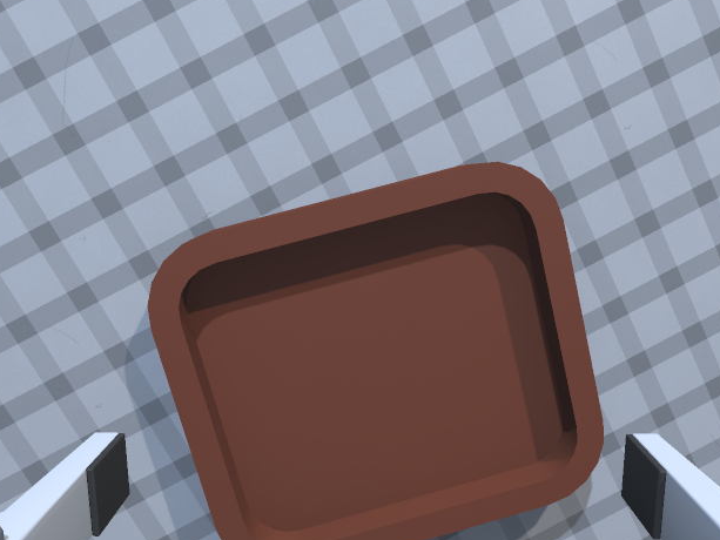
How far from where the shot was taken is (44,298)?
151 millimetres

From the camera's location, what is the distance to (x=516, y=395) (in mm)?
162

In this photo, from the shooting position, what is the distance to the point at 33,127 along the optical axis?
0.145 metres

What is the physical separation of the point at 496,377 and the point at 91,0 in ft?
0.443

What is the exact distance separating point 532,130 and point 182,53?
0.088 m

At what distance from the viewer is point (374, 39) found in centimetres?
14.8

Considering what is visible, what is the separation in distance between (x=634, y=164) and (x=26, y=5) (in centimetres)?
15.3

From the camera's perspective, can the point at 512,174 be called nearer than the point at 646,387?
Yes

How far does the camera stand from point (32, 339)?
15.2 cm

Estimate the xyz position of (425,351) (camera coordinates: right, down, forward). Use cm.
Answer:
(1.7, 2.1, 15.8)

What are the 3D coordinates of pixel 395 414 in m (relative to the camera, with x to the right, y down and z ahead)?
(0.009, 0.038, 0.160)

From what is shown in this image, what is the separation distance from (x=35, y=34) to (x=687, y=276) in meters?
0.174

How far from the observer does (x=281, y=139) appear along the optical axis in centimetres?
15.0

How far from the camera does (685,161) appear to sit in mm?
159

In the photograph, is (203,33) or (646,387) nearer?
(203,33)

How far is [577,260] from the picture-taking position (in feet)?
0.528
